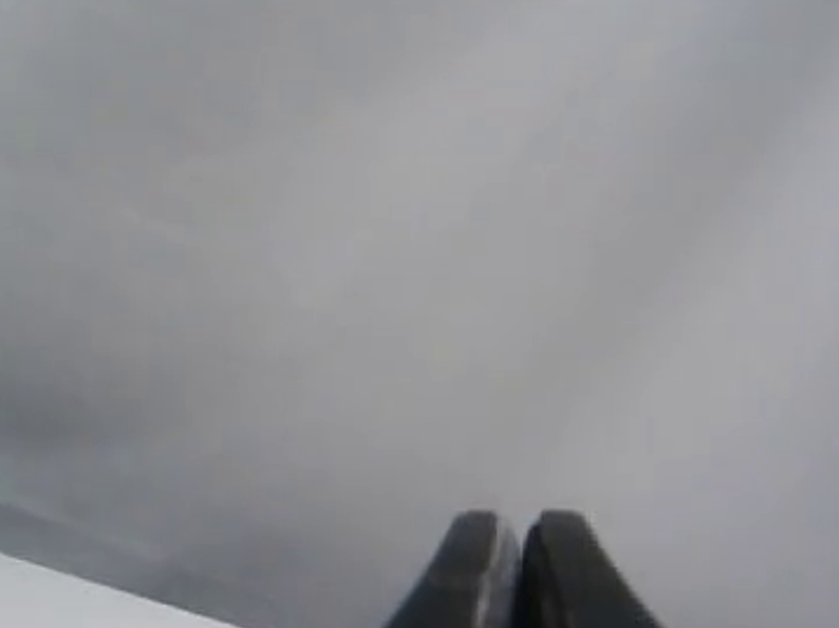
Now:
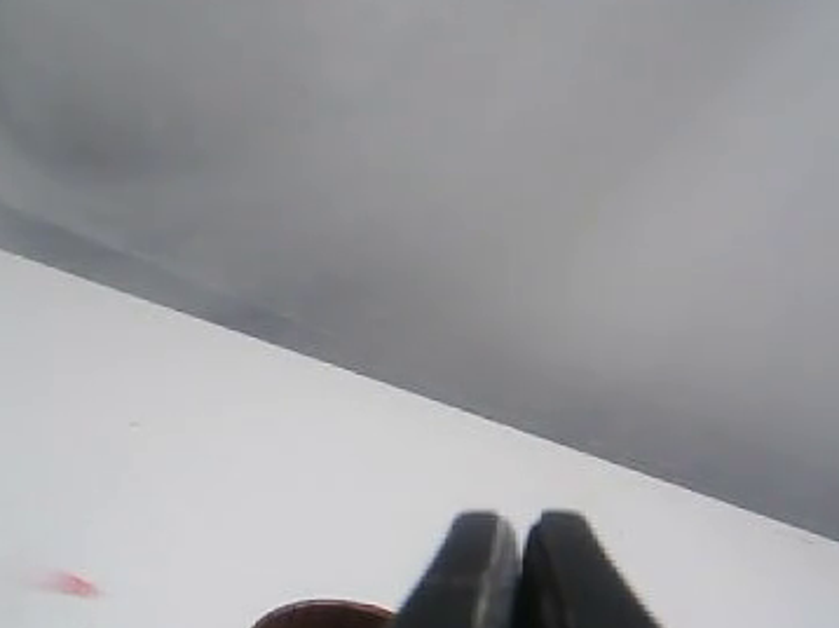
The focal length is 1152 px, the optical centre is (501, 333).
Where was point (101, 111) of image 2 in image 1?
[37, 381]
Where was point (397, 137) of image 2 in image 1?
[331, 395]
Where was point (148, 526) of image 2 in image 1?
out of view
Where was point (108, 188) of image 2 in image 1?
[41, 457]
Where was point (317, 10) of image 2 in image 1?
[252, 278]
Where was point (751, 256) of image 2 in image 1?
[684, 500]
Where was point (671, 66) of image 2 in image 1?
[594, 320]
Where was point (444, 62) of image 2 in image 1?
[376, 322]
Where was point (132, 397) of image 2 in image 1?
out of view
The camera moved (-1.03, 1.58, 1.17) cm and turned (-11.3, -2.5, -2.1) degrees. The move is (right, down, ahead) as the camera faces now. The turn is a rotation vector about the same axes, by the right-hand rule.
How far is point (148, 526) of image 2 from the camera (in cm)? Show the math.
In image 1: out of view, so can't triangulate
Depth ~ 51.3 cm
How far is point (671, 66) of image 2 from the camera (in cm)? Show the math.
In image 1: (594, 320)
Lens distortion: small
With the camera's turn undone = (594, 320) rotated by (11.3, 2.5, 2.1) degrees = (652, 93)
Disparity in y = 93 - 66 = 27 px
Pixels from centre = 93 - 333 = -240 px
Depth = (focal length * move down - pixels from centre * move ahead) / disparity = (1152 * 1.58 - (-240) * 1.17) / 27 = (1820.16 - (-280.8)) / 27 = 2100.96 / 27 = 77.8 cm
